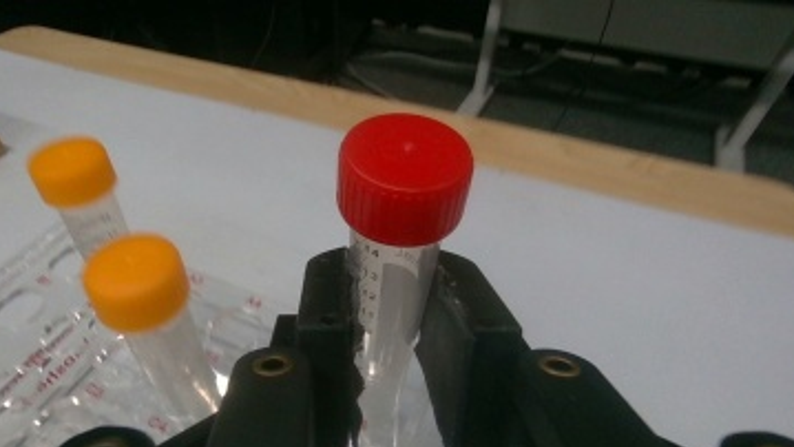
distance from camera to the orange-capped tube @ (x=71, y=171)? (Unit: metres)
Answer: 0.128 metres.
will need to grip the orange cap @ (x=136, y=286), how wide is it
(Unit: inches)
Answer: 0.8 inches.
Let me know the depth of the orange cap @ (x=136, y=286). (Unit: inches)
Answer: 3.9 inches.
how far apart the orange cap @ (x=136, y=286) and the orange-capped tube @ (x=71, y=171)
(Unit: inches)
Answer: 2.0 inches.
